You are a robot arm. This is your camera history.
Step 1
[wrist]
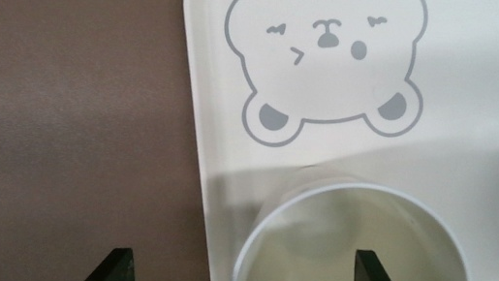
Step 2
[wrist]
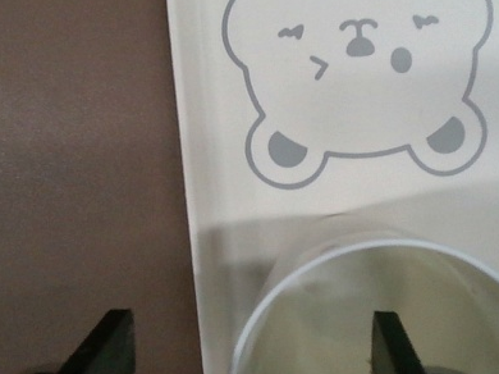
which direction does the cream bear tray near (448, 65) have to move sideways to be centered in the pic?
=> left
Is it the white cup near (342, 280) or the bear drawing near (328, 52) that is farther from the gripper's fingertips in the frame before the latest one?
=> bear drawing
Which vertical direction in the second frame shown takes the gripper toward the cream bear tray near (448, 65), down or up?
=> up
